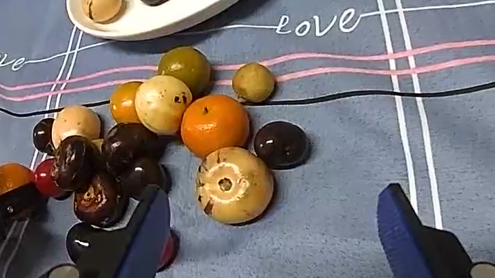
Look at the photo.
> Determine the physical width of the dark purple fruit @ x=279, y=144. Use inches. Format: JSON
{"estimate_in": 1.3}
> how far away is the dark purple fruit @ x=279, y=144 from the camera in this shot
Use inches. Format: JSON
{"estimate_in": 9.7}
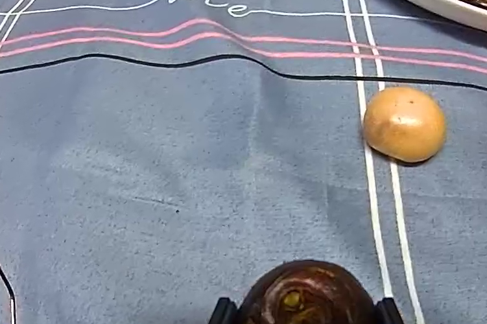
> Determine the physical width of the pale round fruit @ x=403, y=126. Use inches. Format: JSON
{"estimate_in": 1.8}
> how far away is the pale round fruit @ x=403, y=126 from the camera in this shot
Use inches. Format: JSON
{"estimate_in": 7.8}
